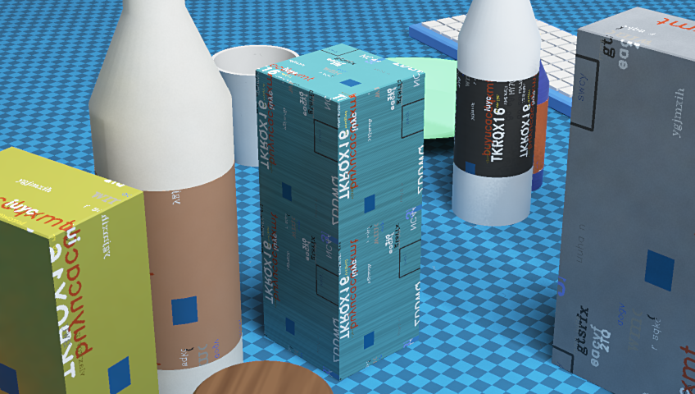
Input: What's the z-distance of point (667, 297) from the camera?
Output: 71.4 centimetres
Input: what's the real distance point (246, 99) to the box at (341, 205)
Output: 32.3 centimetres
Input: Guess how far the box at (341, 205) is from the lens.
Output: 72.9 centimetres
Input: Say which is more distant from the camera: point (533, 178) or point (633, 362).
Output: Point (533, 178)
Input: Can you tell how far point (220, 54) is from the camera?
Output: 106.7 centimetres
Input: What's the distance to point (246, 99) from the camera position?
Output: 103.1 centimetres
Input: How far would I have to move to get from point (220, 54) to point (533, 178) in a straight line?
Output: 27.7 centimetres
